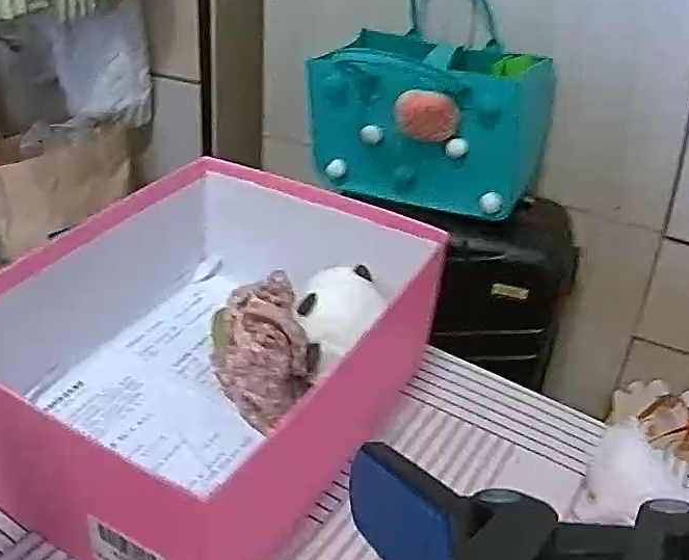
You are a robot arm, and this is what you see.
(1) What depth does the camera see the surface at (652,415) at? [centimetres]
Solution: The surface at (652,415) sits about 126 centimetres away.
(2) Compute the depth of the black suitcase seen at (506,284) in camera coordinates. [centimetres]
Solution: I'd estimate 106 centimetres.
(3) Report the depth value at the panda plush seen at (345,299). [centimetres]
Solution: It's 52 centimetres away.
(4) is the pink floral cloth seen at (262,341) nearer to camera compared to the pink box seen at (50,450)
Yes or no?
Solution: no
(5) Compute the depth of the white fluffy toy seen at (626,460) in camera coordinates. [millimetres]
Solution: 441 millimetres from the camera.
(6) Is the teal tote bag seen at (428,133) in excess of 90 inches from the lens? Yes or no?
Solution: no
